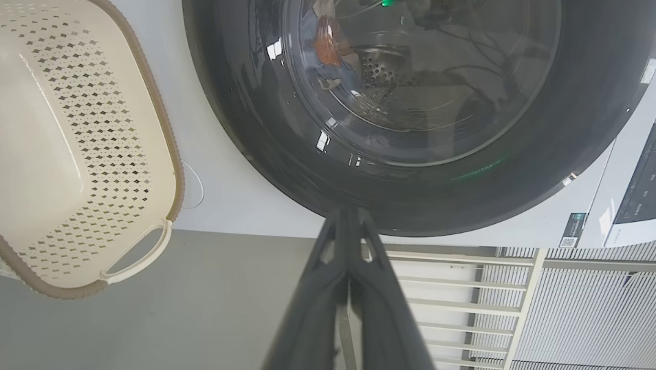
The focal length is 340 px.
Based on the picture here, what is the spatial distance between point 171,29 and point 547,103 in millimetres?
441

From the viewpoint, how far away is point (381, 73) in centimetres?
40.5

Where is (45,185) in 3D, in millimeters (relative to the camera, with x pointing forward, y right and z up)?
(456, -363, 0)

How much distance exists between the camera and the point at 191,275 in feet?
2.367

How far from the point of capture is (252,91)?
0.384 m

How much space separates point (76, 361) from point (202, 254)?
11.49 inches

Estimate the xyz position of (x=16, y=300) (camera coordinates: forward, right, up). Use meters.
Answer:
(0.412, -0.356, -0.131)

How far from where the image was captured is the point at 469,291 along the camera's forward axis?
0.622 metres

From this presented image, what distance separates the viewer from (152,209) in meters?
0.482

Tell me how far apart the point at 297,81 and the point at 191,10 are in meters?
0.136

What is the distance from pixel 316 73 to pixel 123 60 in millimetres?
235

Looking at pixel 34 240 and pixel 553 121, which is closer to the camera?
pixel 553 121

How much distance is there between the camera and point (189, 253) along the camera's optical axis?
714 mm

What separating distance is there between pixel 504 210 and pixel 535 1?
0.231 m

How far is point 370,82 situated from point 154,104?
0.283 metres

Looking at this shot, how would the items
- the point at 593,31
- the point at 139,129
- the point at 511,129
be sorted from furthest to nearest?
the point at 139,129 > the point at 511,129 > the point at 593,31

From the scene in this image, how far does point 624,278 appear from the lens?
25.88 inches

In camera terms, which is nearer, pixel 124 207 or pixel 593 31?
pixel 593 31

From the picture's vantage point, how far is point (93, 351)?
51.0 centimetres

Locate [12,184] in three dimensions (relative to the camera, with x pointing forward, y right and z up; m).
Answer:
(0.418, -0.372, 0.001)

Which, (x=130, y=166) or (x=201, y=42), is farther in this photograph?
(x=130, y=166)

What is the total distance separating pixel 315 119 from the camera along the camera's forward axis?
1.432ft

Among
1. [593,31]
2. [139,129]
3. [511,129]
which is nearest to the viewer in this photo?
[593,31]
